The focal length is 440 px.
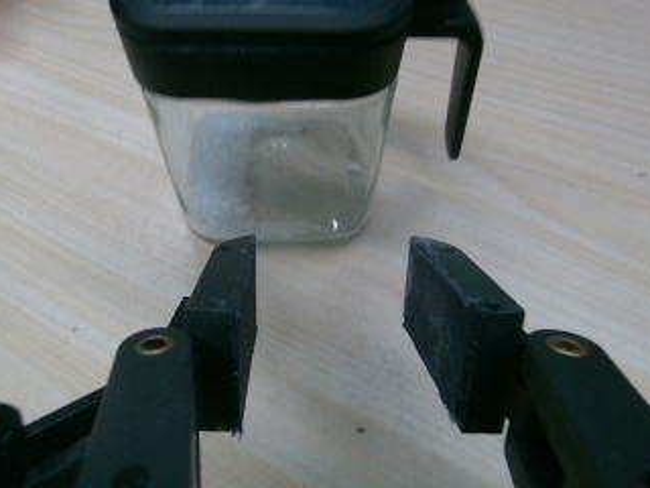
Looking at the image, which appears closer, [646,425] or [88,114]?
[646,425]

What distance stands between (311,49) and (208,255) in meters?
0.088

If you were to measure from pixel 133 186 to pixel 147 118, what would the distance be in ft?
0.144

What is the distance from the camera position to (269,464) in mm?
124

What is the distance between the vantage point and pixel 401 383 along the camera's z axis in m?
0.140

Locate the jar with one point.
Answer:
[275,131]

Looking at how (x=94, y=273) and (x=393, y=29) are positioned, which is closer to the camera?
(x=393, y=29)

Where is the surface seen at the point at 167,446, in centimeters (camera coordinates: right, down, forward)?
(-1.8, 2.3, 4.8)

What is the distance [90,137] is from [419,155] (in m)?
0.152

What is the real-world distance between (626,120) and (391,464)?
200 millimetres

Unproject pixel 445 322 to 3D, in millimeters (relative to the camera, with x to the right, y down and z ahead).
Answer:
(22, 14, 81)

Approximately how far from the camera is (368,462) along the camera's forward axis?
12.6 centimetres

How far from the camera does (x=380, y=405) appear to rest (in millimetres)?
136

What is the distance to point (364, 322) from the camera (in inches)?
5.98

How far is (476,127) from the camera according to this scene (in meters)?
0.214

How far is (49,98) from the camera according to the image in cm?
21.4

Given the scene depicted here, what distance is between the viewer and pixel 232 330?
6.9cm

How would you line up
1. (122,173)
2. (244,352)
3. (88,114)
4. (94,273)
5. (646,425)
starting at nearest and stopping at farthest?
(646,425)
(244,352)
(94,273)
(122,173)
(88,114)
